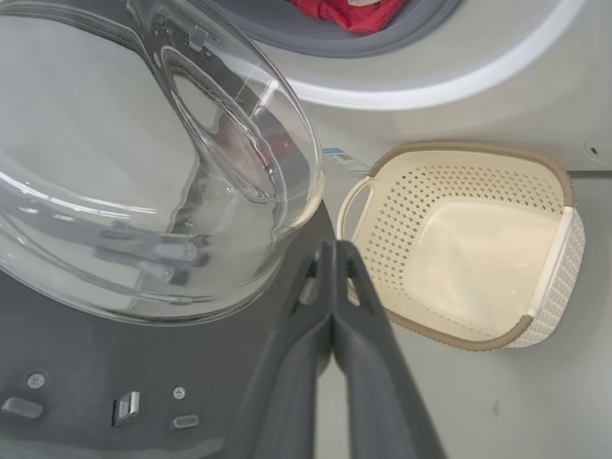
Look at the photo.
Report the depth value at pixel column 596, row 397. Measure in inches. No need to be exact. 16
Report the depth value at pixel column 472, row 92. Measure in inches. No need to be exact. 15
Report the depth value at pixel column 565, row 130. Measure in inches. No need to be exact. 15
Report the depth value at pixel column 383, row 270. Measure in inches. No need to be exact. 21
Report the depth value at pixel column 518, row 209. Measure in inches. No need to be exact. 20
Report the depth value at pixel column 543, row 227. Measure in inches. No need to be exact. 19
